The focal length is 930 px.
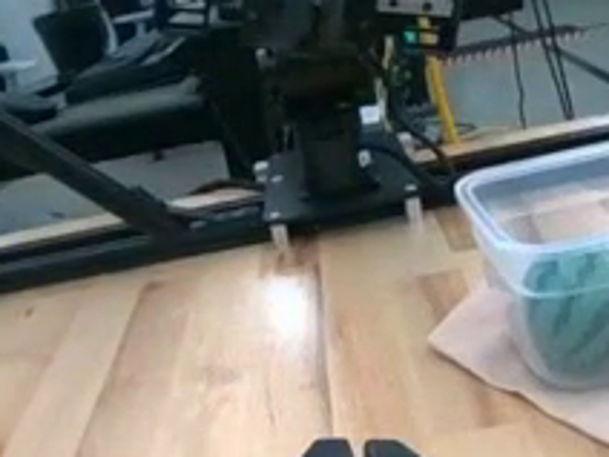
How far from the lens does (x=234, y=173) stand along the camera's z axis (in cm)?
112.3

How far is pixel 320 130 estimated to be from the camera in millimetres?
749

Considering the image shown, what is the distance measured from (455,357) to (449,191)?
0.274 m

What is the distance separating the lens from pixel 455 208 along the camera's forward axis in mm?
745

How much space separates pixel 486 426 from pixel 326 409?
0.295ft

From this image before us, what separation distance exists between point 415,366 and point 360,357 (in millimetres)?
36

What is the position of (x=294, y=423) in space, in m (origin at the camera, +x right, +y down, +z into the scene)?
(-0.005, 0.102, 0.477)

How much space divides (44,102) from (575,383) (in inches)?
37.52

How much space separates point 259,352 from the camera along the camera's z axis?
570 millimetres

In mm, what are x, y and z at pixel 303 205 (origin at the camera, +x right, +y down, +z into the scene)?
(-2, -17, 757)

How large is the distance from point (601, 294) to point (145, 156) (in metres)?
0.822

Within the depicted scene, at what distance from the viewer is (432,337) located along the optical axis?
53.0 centimetres

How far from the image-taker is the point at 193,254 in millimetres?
767

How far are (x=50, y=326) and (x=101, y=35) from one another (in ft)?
3.256

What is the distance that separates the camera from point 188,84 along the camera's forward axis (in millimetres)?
1163

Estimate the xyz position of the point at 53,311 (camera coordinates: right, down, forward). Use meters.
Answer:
(-0.194, 0.065, 0.712)

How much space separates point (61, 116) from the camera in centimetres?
116.3

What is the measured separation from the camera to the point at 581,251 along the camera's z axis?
1.395ft
